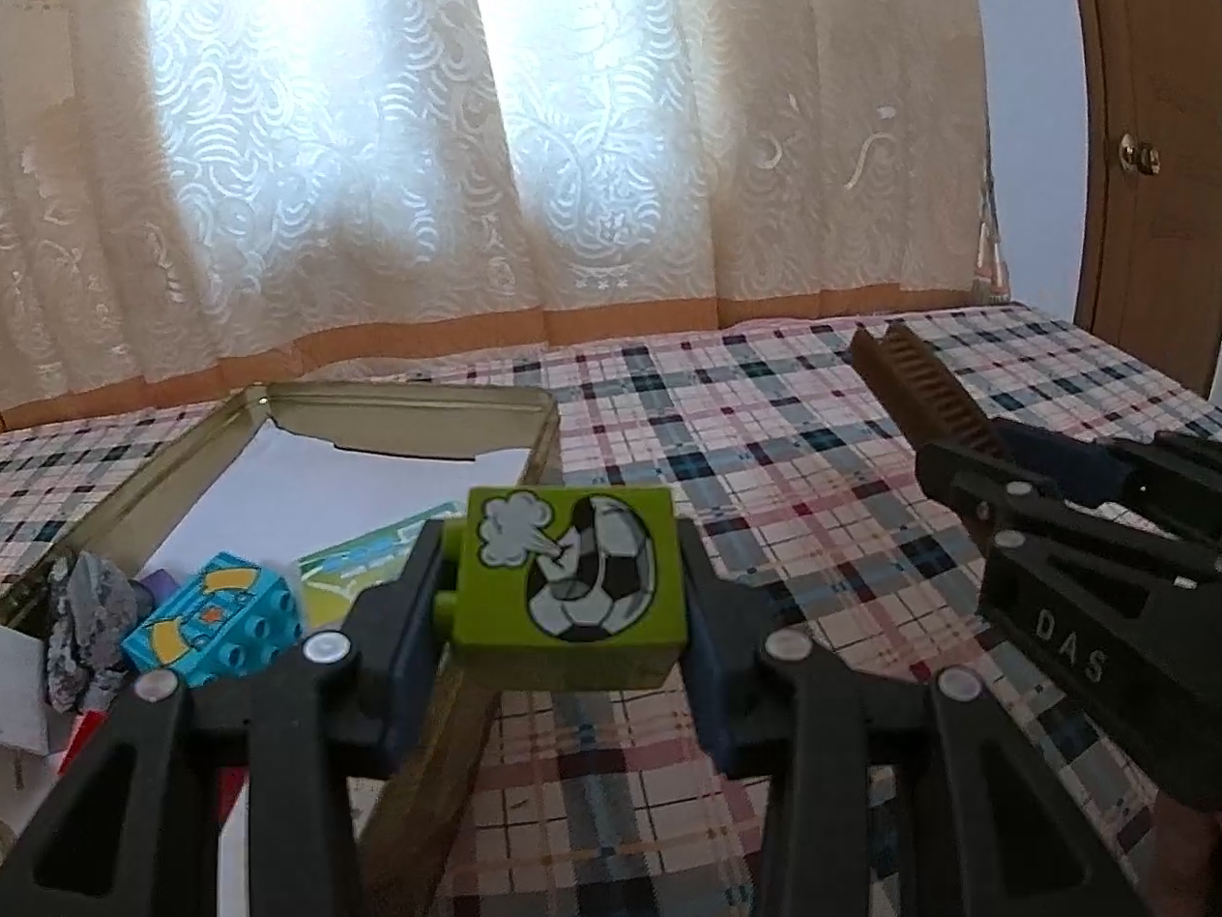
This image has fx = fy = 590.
Question: How far do you reckon the blue toy block at (233, 616) is from the green toy block at (571, 599)? No need to be exact.
Answer: Around 154mm.

Question: Would a 20mm slot accommodate the green toy block at (571, 599) widthwise?
Answer: no

Question: When you look at this photo, can you tell me which of the two, the blue toy block at (233, 616) or the green toy block at (571, 599), is positioned farther away from the camera that took it?
Answer: The blue toy block lies farther out.

